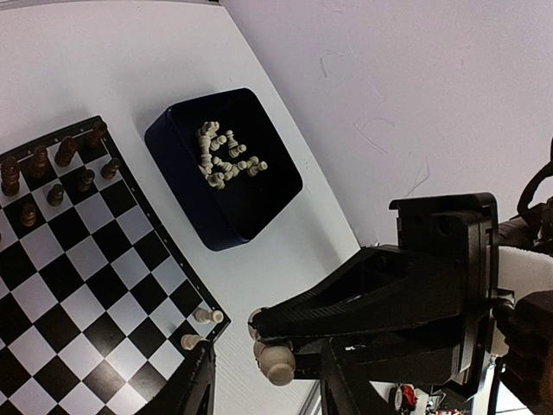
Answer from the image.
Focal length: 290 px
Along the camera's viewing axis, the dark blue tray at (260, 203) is 45.9 centimetres out.
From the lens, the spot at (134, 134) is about 32.4 centimetres away.
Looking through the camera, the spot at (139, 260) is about 27.1 centimetres away.
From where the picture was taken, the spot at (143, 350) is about 24.0 centimetres away.
